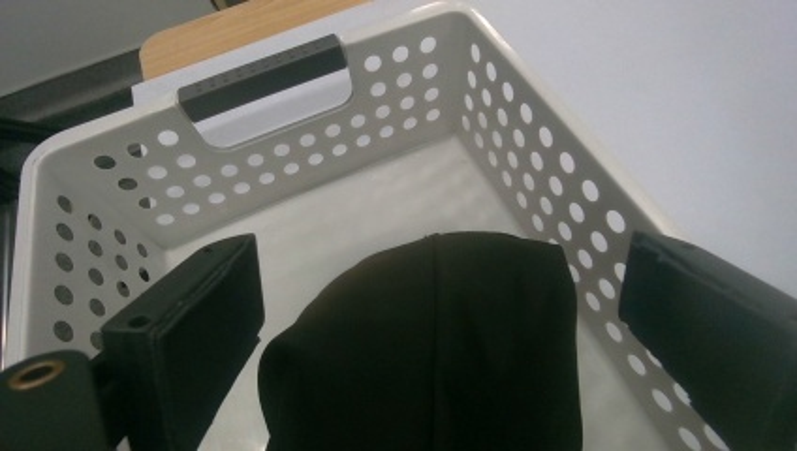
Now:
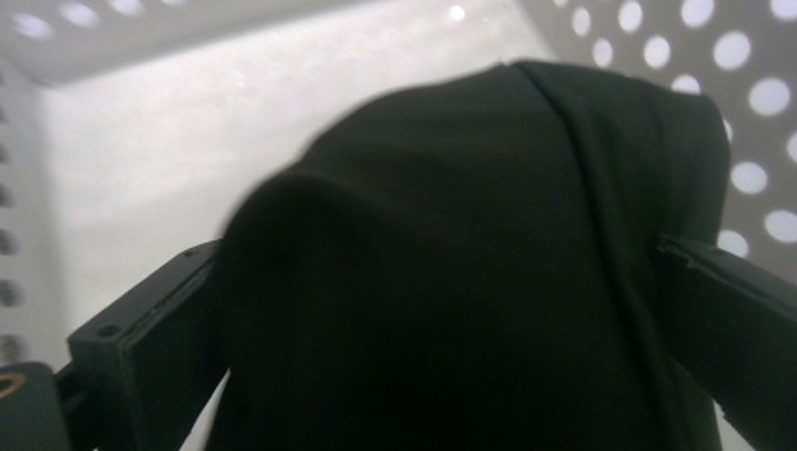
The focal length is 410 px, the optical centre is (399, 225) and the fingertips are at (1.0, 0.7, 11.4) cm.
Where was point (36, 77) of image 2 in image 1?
[163, 246]
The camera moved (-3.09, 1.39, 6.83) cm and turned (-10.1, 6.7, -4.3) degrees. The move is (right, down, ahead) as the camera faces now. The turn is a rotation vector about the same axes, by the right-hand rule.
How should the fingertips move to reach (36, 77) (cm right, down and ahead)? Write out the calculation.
Match in image 1: (163, 246)
Lens distortion: small
With the camera's turn undone = (163, 246) rotated by (10.1, -6.7, 4.3) degrees = (93, 151)
Parallax in y = 151 - 77 = 74 px
Pixels from centre = 151 - 225 = -74 px
Depth = (focal length · move down - pixels from centre · move ahead) / parallax = (410 · 1.39 - (-74) · 6.83) / 74 = (569.9 - (-505.42)) / 74 = 1075.32 / 74 = 14.5 cm
Right of the camera ≈ -13.0 cm
Down from the camera ≈ -5.3 cm
Offset = (right, down, depth) - fingertips = (-13.0, -5.3, 14.5) - (1.0, 0.7, 11.4) = (-14.0, -6.0, 3.1) cm
Would the fingertips close on that exact spot? no
